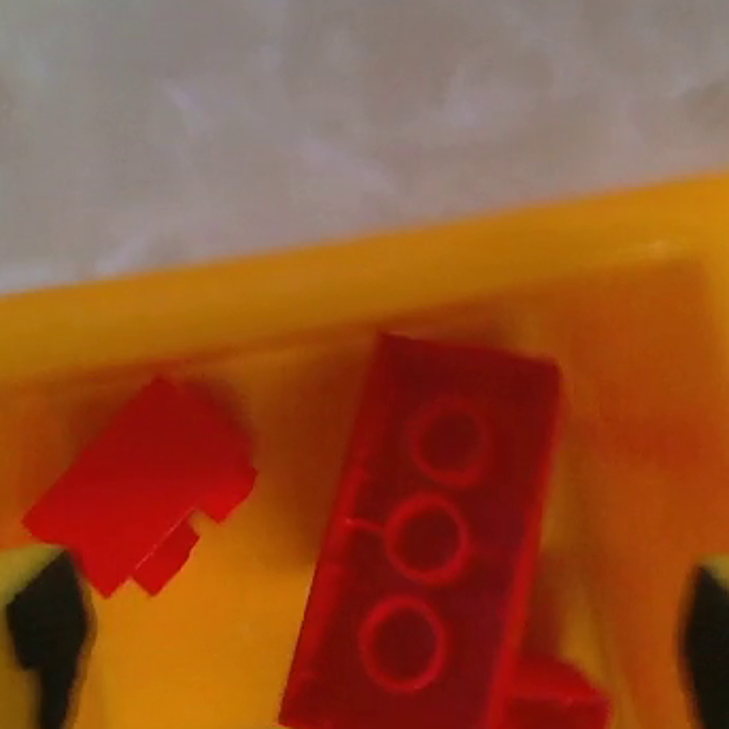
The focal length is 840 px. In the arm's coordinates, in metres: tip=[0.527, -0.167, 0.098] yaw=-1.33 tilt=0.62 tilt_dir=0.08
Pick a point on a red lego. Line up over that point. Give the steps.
Red lego: pixel (168, 460)
Where the gripper would land: (358, 551)
Error right in the picture ≈ -0.030 m
Error up in the picture ≈ 0.012 m
Picture right, in the arm's axes = (cos(yaw), sin(yaw)) = (cos(-1.33), sin(-1.33)) = (0.238, -0.971)
Picture up, in the arm's axes = (-sin(yaw), cos(yaw)) = (0.971, 0.238)
Move = error right · picture right + error up · picture up = -0.030 · (0.238, -0.971) + 0.012 · (0.971, 0.238) = (0.005, 0.032) m
New position = tip + move = (0.527, -0.167) + (0.005, 0.032) = (0.532, -0.135) m
Distance to move = √(0.005² + 0.032²) = 0.032 m
Lined up before the move (within 0.02 m)? 0.032 ≥ 0.02, so no
